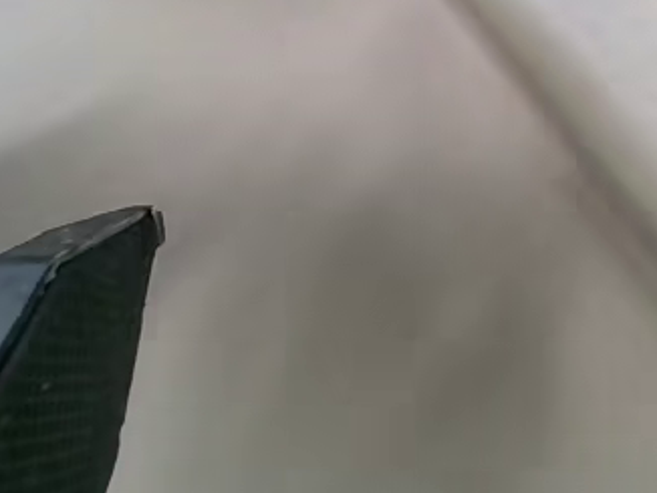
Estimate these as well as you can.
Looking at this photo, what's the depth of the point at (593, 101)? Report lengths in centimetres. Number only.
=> 10.1
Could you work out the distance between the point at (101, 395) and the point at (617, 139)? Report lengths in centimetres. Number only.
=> 6.7
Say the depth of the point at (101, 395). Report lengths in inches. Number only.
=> 3.3
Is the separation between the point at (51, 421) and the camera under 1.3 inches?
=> No
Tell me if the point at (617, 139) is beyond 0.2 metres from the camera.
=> No
